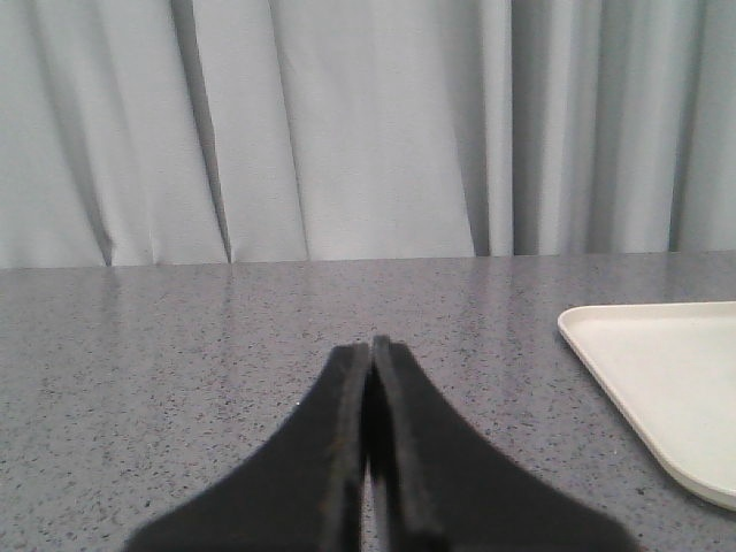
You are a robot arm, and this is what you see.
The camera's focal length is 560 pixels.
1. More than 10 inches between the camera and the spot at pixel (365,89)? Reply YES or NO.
YES
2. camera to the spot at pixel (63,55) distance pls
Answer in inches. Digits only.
23.5
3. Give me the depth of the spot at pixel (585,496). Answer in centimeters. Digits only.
25.6
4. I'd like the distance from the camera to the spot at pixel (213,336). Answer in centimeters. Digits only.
44.8
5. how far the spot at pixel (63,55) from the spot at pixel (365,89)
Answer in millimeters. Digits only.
318
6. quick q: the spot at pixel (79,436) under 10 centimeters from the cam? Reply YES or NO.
NO
